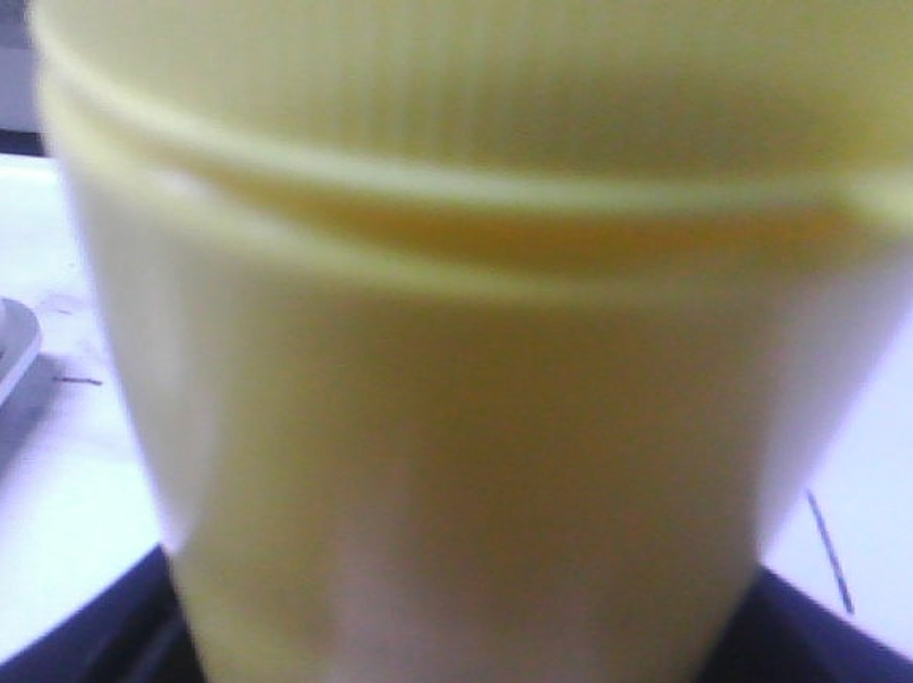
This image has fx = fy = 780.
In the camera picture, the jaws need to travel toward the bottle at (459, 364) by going up.
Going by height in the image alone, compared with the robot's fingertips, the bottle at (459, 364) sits higher.
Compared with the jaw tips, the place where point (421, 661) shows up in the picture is lower.
